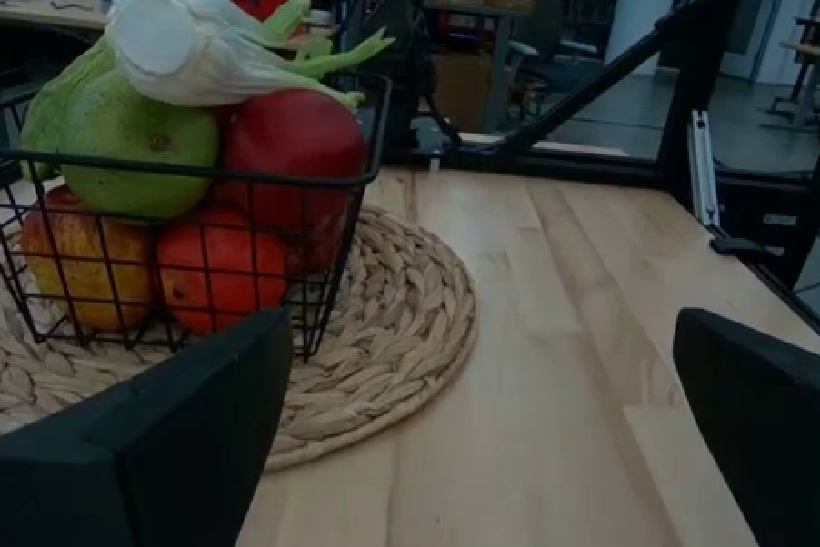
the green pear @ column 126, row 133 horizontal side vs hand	left
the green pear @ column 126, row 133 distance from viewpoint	10.9 inches
